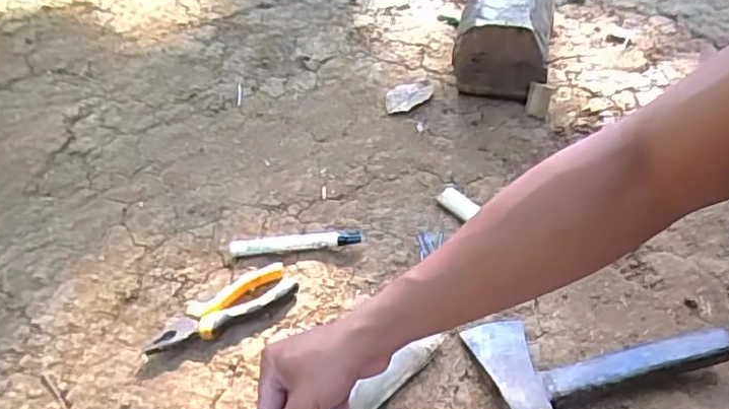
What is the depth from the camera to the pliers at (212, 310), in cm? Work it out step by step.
Edge pixels: (144, 353), (290, 278)
Physical size across the line of sight ≈ 16.8 cm
Apparent size = √((290 − 144)² + (353 − 278)²) = 164 px
Focal length ≈ 610 px
Depth = focal length × physical size ÷ apparent size = 610 × 16.8 ÷ 164 = 62.5 cm
